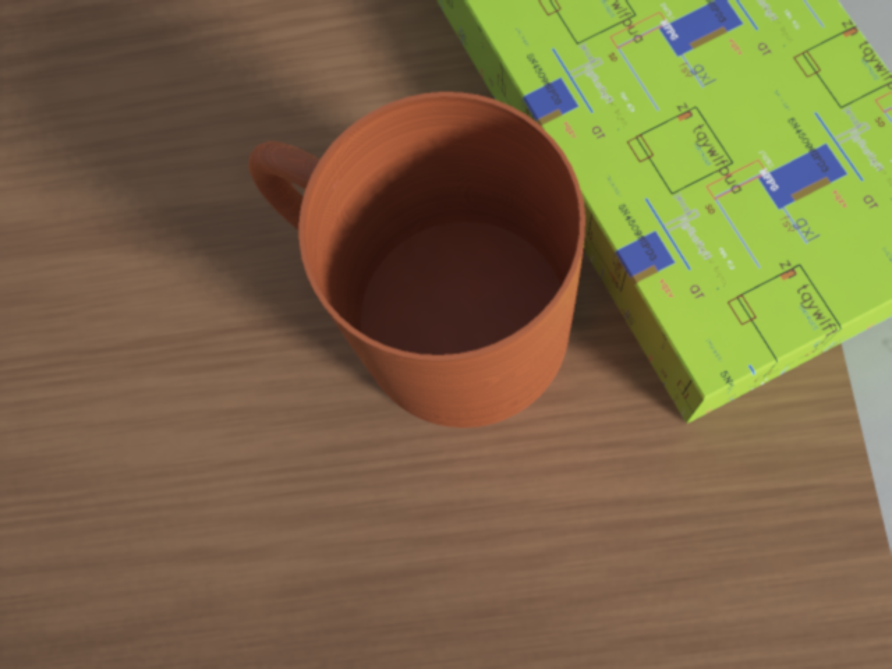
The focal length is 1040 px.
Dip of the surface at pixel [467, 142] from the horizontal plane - 90 degrees
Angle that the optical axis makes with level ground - 74 degrees
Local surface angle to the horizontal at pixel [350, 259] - 89 degrees
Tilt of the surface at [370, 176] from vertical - 0 degrees
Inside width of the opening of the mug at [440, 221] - 2.9 inches
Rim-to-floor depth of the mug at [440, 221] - 3.6 inches
